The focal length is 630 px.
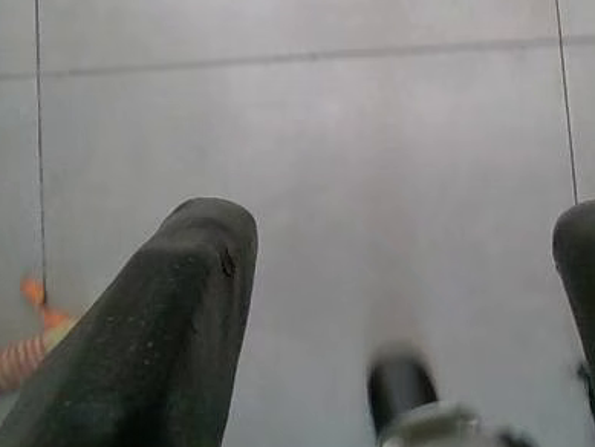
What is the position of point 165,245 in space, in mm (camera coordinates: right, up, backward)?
(-16, -3, -81)

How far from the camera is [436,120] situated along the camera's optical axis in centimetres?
64.5

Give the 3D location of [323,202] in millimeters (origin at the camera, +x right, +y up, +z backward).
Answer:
(28, 22, -652)

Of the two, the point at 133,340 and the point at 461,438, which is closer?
the point at 133,340

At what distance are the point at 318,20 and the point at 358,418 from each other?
0.418 metres

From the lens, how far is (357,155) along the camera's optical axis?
65.1 cm

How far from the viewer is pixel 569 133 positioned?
0.628 m

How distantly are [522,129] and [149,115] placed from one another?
396 millimetres

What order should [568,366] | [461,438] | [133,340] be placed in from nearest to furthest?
[133,340], [461,438], [568,366]

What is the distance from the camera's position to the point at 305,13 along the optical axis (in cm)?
66.6

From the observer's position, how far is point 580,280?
91 millimetres

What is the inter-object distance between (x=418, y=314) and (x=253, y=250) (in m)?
0.554

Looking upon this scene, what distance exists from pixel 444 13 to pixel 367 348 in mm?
364

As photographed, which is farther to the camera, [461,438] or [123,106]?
[123,106]

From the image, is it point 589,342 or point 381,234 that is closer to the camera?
point 589,342

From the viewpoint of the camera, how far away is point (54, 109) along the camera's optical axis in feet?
2.268

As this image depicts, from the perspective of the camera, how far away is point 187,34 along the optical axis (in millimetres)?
678

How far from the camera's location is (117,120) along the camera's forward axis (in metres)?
0.682

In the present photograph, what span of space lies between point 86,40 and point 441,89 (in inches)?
15.19

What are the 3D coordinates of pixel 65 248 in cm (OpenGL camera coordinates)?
(-24.0, -2.5, -68.1)

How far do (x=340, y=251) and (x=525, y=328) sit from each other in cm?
20.4

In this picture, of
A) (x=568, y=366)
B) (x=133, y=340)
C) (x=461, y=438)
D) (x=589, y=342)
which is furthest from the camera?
(x=568, y=366)

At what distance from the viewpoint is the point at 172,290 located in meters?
0.071
